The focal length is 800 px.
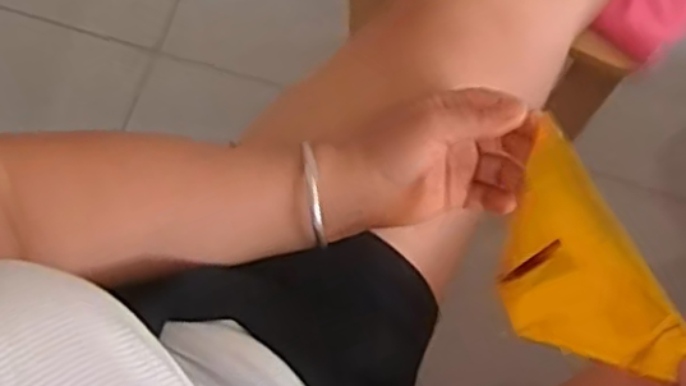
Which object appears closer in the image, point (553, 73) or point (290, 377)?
point (290, 377)

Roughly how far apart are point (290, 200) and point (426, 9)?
0.179 metres

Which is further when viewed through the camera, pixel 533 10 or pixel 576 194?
pixel 533 10

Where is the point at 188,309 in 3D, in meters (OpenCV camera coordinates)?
(-0.087, 0.066, 0.455)

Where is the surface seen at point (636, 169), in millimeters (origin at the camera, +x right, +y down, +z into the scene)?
(362, -29, 974)

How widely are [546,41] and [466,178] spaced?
130mm

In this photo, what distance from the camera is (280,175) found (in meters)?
0.464

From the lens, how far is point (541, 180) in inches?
18.86

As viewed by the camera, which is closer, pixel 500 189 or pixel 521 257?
pixel 521 257

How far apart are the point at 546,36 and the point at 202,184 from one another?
0.279 metres

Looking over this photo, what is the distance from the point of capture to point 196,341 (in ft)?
1.438

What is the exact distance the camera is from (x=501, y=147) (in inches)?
20.35

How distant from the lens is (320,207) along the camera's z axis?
18.75 inches

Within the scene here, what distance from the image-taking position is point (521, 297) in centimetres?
45.0

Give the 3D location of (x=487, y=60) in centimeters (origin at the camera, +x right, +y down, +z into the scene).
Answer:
(10.0, -9.2, 54.6)

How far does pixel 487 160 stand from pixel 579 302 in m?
0.120

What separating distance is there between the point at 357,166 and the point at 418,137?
40mm

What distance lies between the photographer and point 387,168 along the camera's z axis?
47.2cm

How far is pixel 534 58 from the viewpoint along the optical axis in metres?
0.566

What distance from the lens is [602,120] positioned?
988mm

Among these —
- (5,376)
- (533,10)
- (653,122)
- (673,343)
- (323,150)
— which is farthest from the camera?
(653,122)

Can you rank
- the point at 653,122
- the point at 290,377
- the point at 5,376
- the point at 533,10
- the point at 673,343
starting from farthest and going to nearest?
the point at 653,122
the point at 533,10
the point at 290,377
the point at 673,343
the point at 5,376

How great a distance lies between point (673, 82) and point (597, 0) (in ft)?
1.373
